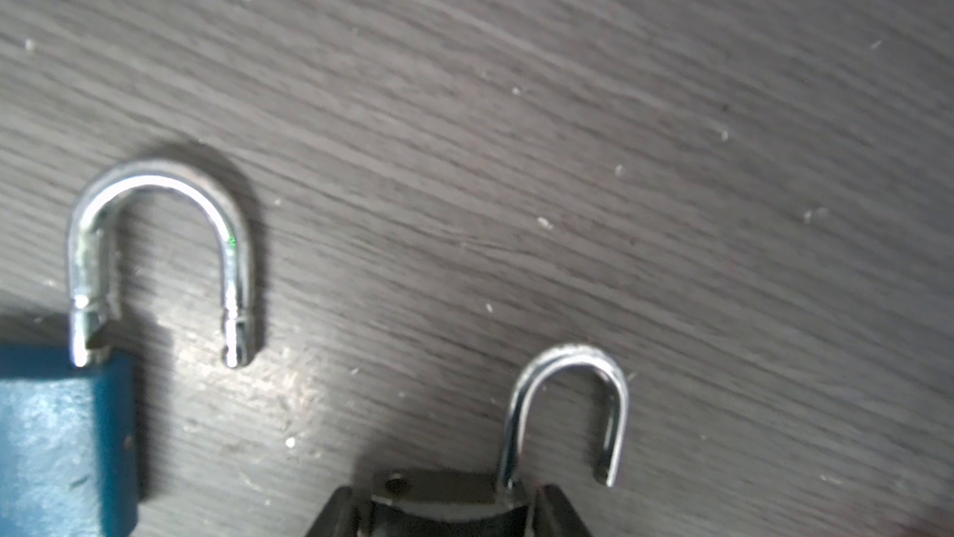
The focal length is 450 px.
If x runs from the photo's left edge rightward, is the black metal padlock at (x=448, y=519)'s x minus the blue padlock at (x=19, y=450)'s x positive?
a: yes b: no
a
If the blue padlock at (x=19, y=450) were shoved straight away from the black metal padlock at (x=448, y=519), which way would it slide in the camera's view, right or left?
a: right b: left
b
